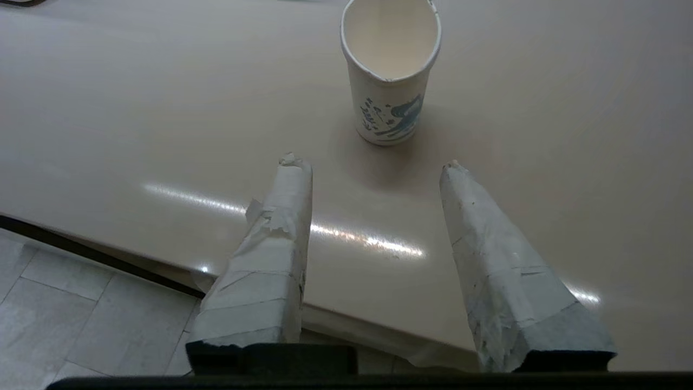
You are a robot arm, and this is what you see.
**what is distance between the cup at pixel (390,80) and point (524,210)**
Roughly 5in.

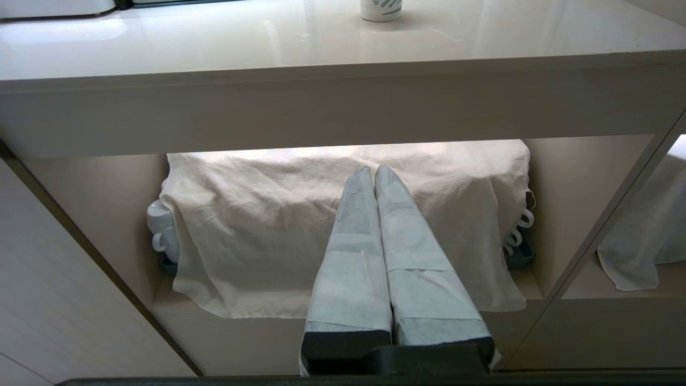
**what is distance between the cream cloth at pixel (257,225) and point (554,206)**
Roughly 22in.

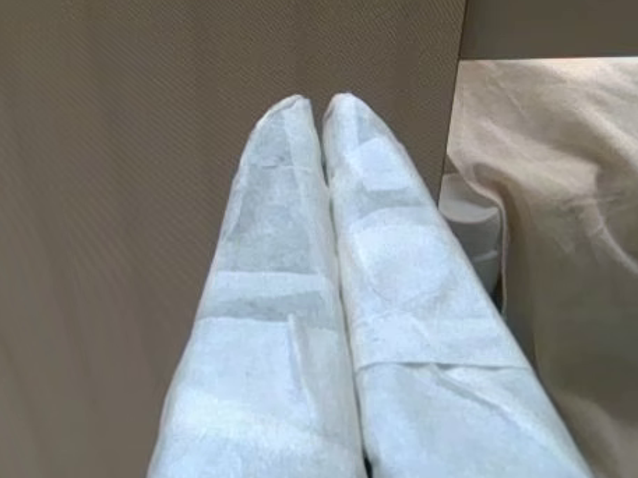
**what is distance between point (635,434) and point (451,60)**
Roughly 17in.

